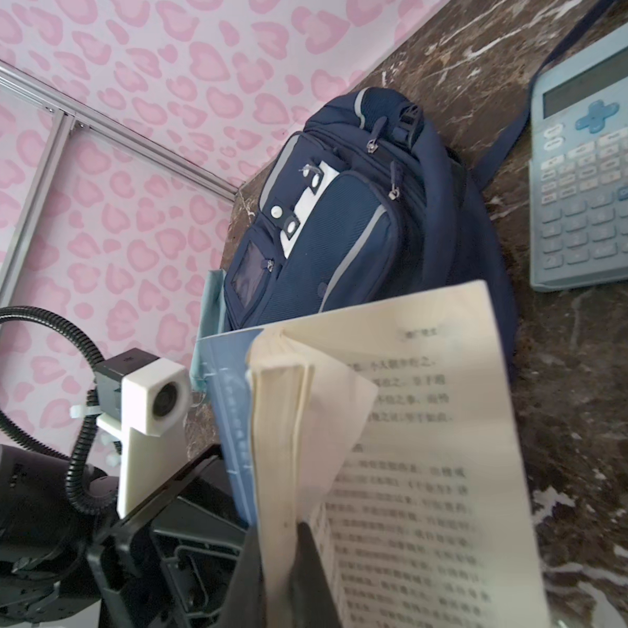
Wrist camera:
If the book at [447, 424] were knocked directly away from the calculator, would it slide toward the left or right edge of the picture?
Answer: left
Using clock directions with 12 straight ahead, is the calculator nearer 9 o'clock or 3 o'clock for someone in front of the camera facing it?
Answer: 9 o'clock
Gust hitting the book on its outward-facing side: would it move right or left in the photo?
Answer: left
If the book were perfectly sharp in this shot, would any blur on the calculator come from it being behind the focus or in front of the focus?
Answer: behind the focus
